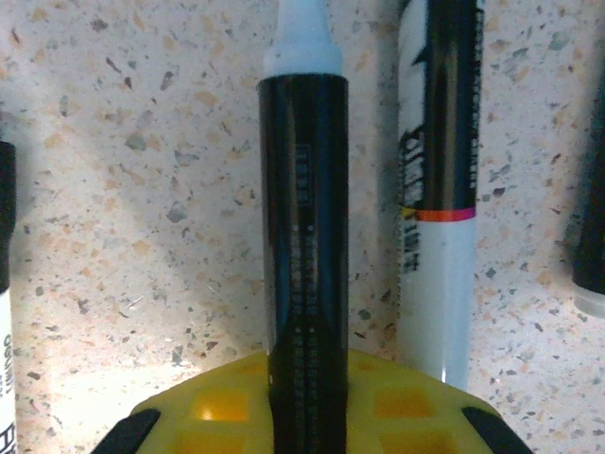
- How far off is the black-barrelled pen seen at column 302, row 218 from whoever took this picture, in mm?
= 57
- From the camera, how far is the white pen seen at column 437, row 255, in mm?
= 74
- The surface at column 66, row 318 closer than 70 millimeters to the lens? Write 1 for yes and 0 for no.
= 0
